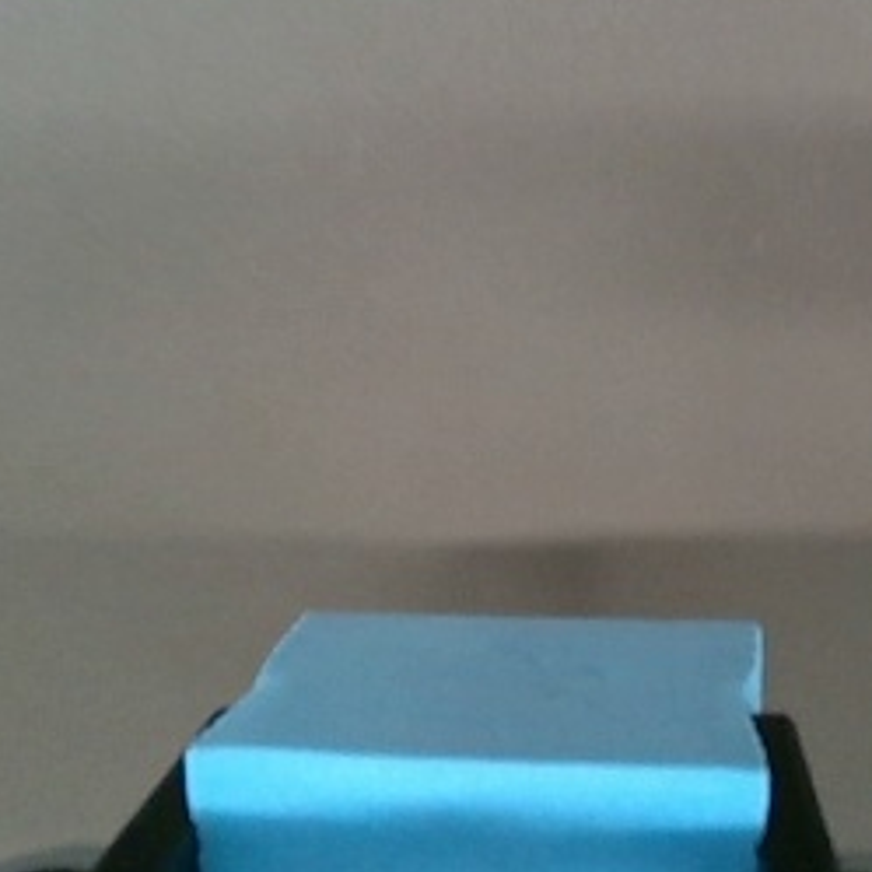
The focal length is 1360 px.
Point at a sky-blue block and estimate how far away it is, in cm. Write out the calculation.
Pixel: (485, 828)
Endpoints: (204, 870), (754, 870)
Apparent size = 754 - 204 = 550 px
Physical size ≈ 5.3 cm
Distance = focal length × physical size / apparent size = 1360 × 5.3 / 550 = 13.1 cm
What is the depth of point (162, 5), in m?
0.210
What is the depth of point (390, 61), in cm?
21.1
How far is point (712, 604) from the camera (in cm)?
23.0
